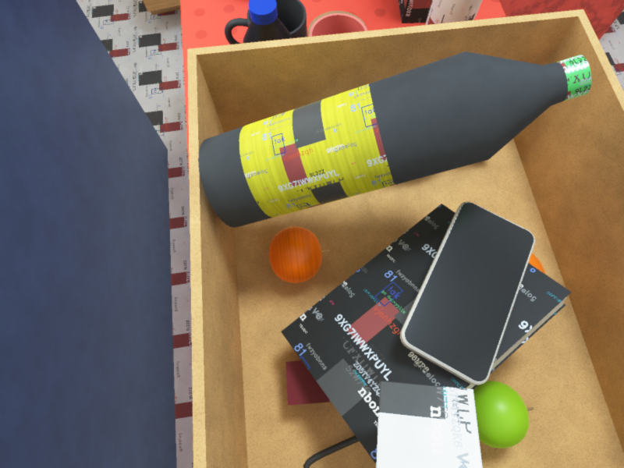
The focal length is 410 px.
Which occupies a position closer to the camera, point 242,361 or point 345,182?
point 345,182

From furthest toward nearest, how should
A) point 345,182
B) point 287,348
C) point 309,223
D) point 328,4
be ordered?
point 328,4
point 309,223
point 287,348
point 345,182

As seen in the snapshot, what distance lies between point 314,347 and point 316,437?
0.370 ft

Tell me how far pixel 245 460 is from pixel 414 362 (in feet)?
0.659

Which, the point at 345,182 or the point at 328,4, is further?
the point at 328,4

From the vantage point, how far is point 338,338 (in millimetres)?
385

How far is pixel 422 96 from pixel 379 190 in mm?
231

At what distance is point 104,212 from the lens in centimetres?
90.0

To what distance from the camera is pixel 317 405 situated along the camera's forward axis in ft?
1.442

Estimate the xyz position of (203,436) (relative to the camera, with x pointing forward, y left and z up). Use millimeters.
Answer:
(279, 74, -138)

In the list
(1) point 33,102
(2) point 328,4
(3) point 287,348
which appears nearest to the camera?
(3) point 287,348

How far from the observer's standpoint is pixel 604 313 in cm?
42.5

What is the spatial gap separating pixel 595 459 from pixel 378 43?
47.6 cm

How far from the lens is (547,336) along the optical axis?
462 mm

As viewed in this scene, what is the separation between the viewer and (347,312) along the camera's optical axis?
399mm

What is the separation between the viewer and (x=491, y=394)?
39.2cm

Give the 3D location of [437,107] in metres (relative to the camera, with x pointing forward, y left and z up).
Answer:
(0.301, -0.092, 0.093)

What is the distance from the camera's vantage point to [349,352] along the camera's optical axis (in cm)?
37.5

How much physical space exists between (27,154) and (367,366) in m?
0.636

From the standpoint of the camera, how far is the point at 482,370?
1.079 ft

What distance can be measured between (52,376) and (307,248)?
0.494 m

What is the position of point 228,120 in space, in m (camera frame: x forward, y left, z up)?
(0.499, 0.101, 0.138)

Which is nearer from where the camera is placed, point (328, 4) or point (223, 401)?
point (223, 401)
